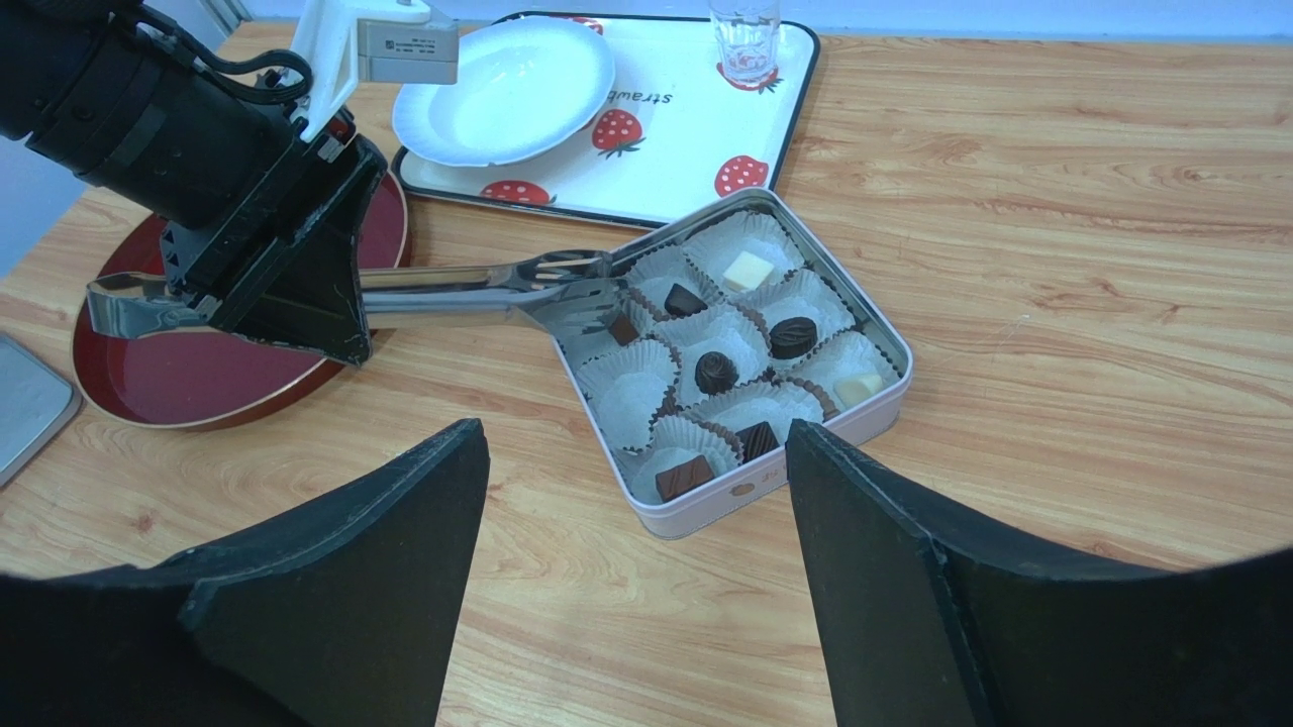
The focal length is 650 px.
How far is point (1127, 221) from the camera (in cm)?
45.5
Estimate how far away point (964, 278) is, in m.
0.455
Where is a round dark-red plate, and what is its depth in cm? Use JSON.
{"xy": [199, 382], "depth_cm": 52.5}
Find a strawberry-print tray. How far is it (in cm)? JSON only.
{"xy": [684, 139], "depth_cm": 57.1}
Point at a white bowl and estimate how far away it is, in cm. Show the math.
Location: (522, 99)
Opposite edges: (400, 141), (608, 45)
Size in the image = sqrt((608 - 400)**2 + (141 - 45)**2) = 229 px
Physical size ~ 20.7 cm
Depth = focal length * physical size / size in the image = 650 * 20.7 / 229 = 58.8 cm
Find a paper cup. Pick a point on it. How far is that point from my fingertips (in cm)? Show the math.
Where the fingertips would meet: pixel (635, 436), depth ~ 14.9 cm
Paper cup: pixel (626, 380), depth ~ 42.4 cm
Forward = object depth - fingertip depth = 42.4 - 14.9 = 27.5 cm
Right of the fingertips ~ -0.7 cm
Down from the fingertips ~ -0.5 cm
Distance = sqrt(forward**2 + right**2 + down**2) = sqrt(27.5**2 + (-0.7)**2 + (-0.5)**2) = 27.5 cm
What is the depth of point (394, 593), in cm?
9.7
